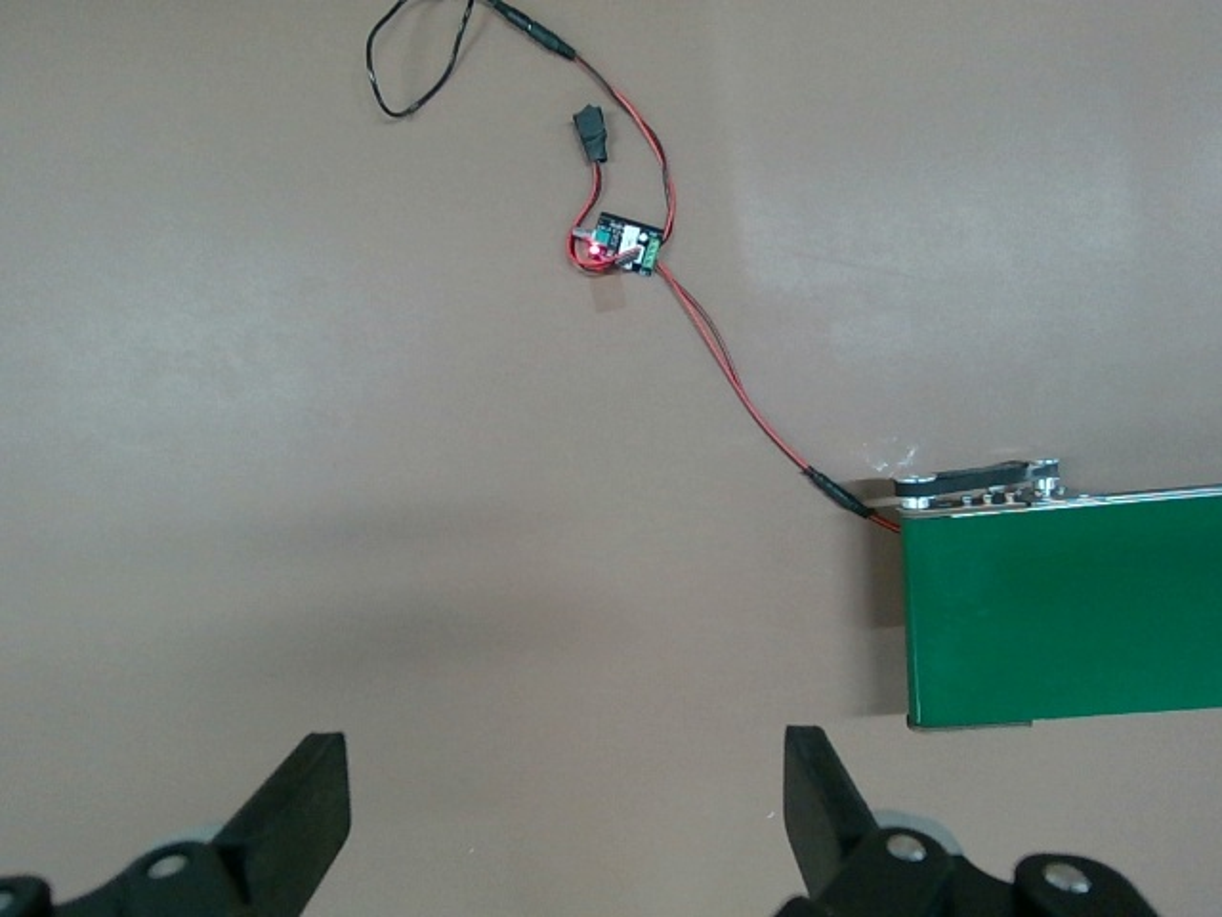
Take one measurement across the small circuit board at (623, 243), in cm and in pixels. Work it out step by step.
Physical size ≈ 5.1 cm
Edges: (592, 234), (658, 254)
Size in the image = √((658 − 592)² + (254 − 234)²) = 69 px
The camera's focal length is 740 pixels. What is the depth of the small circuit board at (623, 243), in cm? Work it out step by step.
Depth = focal length × physical size ÷ size in the image = 740 × 5.1 ÷ 69 = 54.7 cm
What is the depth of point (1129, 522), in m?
0.491
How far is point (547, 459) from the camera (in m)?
0.576
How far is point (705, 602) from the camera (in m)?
0.583
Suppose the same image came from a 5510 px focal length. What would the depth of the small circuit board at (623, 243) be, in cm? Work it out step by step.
Depth = focal length × physical size ÷ size in the image = 5510 × 5.1 ÷ 69 = 407.3 cm
